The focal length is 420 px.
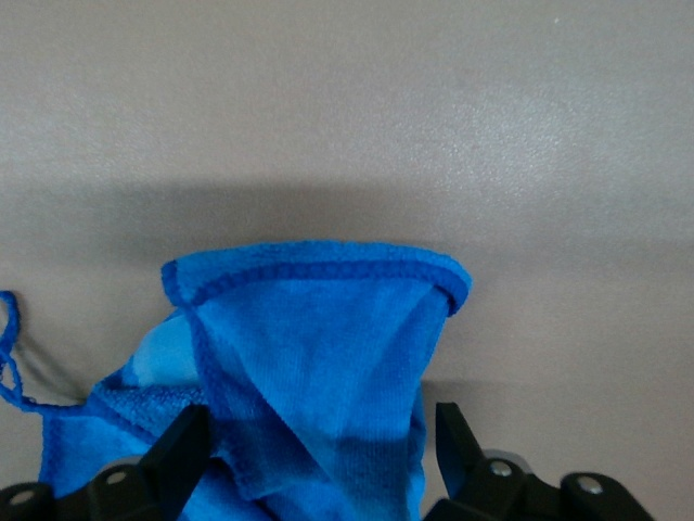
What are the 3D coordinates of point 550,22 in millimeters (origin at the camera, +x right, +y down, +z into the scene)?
(67, -80, 138)

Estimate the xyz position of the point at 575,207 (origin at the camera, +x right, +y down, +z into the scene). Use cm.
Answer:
(8.0, -1.9, 14.9)

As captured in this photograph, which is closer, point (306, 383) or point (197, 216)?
point (306, 383)

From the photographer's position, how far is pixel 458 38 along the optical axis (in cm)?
14.0

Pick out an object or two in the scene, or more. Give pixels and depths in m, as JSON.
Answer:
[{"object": "rag", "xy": [315, 338], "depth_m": 0.127}]

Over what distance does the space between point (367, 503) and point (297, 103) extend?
0.13m

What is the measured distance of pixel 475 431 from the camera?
0.542ft

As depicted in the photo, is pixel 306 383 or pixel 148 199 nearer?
pixel 306 383

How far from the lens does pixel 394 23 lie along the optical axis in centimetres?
13.9

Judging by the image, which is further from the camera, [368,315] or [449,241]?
[449,241]

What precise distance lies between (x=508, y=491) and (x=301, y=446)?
2.49 inches

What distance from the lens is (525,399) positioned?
0.16m

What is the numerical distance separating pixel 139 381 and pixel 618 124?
19.1 cm

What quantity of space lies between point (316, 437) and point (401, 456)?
2.7 cm

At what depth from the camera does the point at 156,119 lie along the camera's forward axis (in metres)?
0.15

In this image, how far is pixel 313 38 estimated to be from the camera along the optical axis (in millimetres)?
141

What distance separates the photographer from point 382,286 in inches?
5.20

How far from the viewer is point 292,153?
14.8 cm
